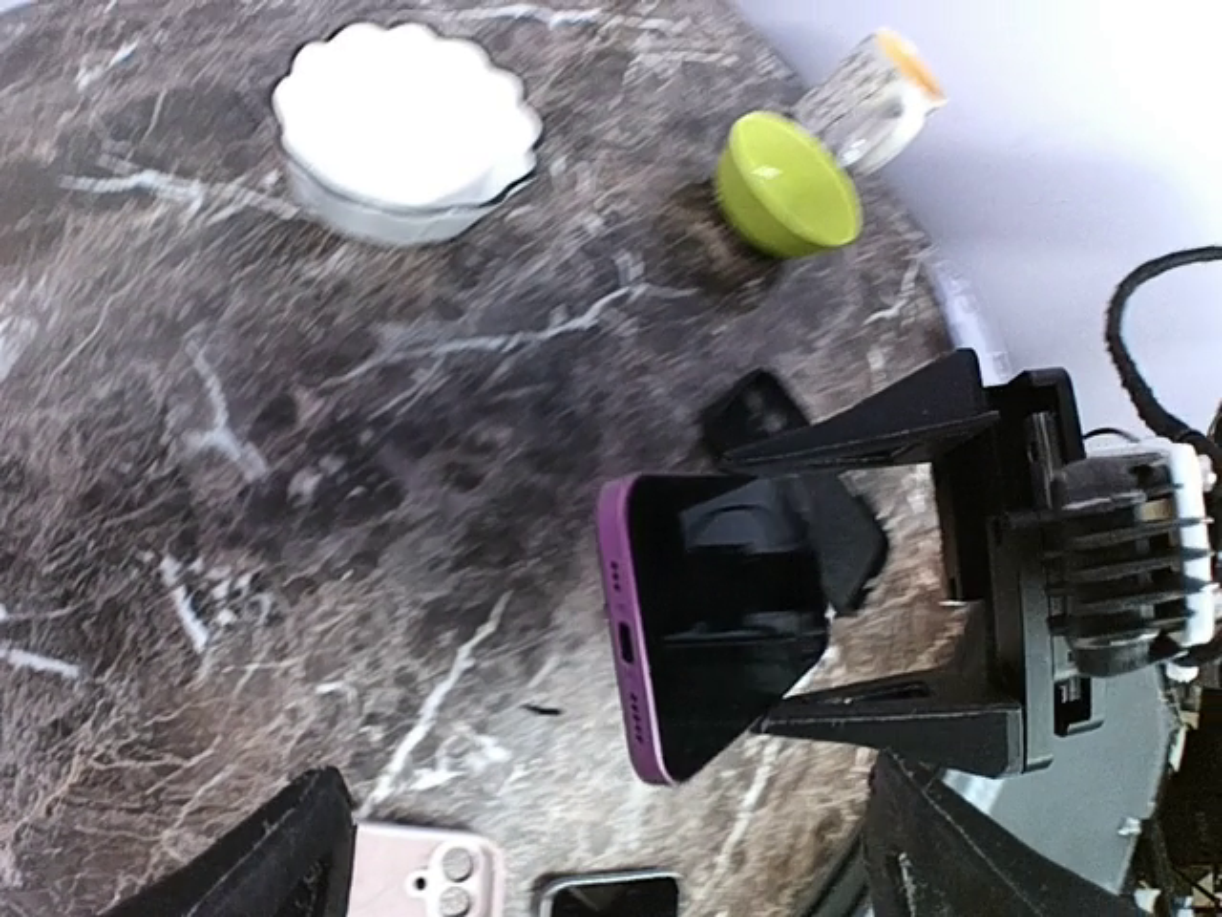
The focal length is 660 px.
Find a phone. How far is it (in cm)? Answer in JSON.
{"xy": [711, 574], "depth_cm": 16.6}
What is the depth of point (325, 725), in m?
0.23
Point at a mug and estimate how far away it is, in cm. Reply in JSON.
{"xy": [881, 94], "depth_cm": 44.7}
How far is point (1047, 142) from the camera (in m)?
0.50
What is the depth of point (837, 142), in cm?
49.8
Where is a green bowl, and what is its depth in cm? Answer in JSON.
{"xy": [778, 167], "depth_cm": 44.5}
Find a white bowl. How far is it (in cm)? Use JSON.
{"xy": [401, 115], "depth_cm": 31.8}
